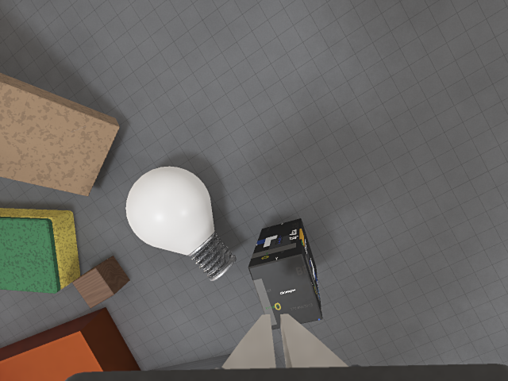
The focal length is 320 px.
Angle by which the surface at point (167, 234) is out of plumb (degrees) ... 62°
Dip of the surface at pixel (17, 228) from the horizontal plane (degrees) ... 0°
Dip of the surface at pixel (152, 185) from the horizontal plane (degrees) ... 44°
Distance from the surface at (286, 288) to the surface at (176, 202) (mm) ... 86 millimeters
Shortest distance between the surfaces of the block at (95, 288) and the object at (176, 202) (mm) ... 56 millimeters
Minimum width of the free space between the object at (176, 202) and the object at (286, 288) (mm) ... 19 millimeters
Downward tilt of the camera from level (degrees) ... 76°
